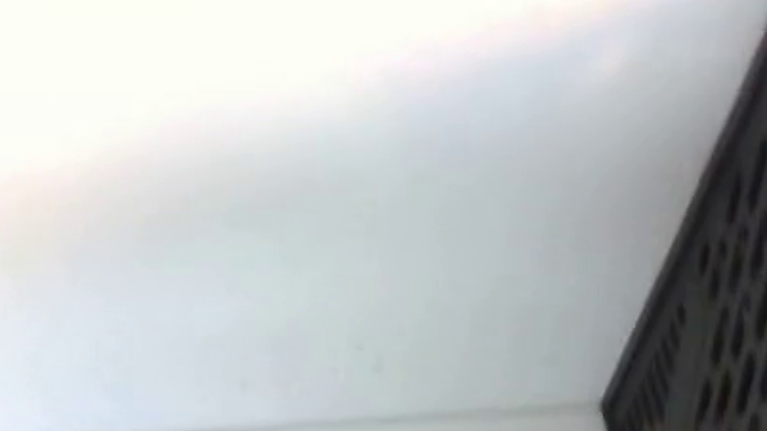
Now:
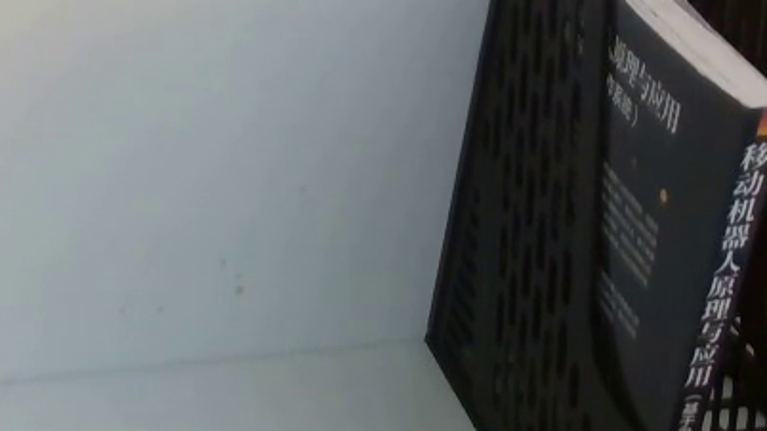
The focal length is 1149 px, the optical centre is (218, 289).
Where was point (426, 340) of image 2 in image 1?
[602, 407]
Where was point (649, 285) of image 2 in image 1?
out of view
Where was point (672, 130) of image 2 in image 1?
out of view
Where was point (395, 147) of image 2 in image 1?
[582, 244]
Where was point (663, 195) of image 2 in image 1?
out of view
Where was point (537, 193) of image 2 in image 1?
[750, 383]
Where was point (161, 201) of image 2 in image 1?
[291, 294]
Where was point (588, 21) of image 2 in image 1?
out of view
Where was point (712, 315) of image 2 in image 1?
out of view
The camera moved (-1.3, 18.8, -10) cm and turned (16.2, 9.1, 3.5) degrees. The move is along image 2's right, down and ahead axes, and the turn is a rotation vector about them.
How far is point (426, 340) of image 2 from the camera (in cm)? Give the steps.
Match in image 1: (602, 407)
Lens distortion: small
With the camera's turn undone = (602, 407) rotated by (-16.2, -9.1, -3.5) degrees = (442, 723)
Shift in y = 723 - 340 = 383 px
Pixels from centre = 723 - 289 = 434 px
Depth = (focal length * move down - pixels from centre * move ahead) / shift = (1149 * 18.8 - 434 * (-10)) / 383 = (21601.2 - (-4340)) / 383 = 25941.2 / 383 = 67.7 cm
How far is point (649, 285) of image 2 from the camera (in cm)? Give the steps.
Match in image 1: out of view, so can't triangulate
Estimated depth ~ 43.1 cm
